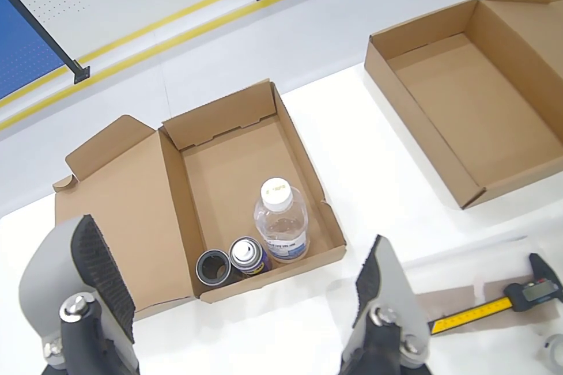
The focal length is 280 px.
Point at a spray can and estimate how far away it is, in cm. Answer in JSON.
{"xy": [249, 257], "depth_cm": 34.0}
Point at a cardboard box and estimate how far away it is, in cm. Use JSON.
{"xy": [510, 86], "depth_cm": 43.8}
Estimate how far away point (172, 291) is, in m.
0.392
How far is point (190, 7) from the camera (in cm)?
193.6
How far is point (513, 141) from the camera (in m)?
0.410
